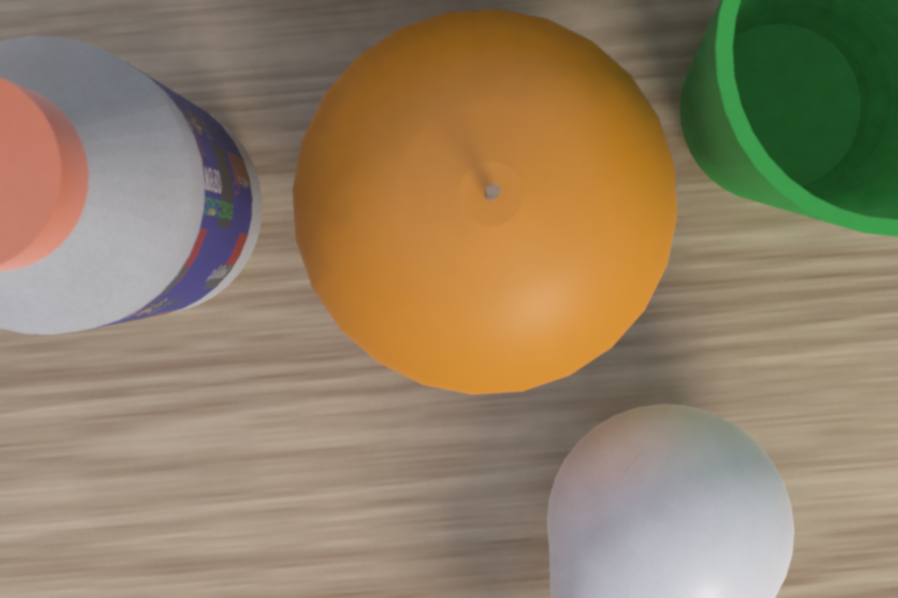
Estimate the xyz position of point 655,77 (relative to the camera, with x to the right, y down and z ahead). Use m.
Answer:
(0.050, -0.054, 0.282)

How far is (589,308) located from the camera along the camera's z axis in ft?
0.718

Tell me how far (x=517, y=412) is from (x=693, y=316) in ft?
0.162

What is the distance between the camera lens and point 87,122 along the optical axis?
187 millimetres

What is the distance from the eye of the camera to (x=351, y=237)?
0.712 ft

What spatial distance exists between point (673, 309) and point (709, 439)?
49 millimetres

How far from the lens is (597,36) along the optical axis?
28.2 cm

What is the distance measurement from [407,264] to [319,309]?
2.97 inches

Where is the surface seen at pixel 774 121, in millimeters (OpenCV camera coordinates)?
(78, -43, 278)

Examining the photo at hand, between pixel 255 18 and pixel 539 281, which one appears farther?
pixel 255 18

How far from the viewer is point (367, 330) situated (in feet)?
0.746

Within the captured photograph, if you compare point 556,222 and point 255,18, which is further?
point 255,18

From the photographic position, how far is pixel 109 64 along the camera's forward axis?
0.200 m

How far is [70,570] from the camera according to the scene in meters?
0.286

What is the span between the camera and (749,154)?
203 millimetres

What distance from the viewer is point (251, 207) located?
266 mm

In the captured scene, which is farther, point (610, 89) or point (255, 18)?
point (255, 18)

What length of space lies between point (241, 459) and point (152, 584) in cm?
3.8

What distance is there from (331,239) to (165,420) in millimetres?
89

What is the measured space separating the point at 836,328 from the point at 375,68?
0.136 meters

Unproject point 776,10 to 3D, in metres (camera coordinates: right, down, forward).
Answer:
(0.076, -0.067, 0.268)
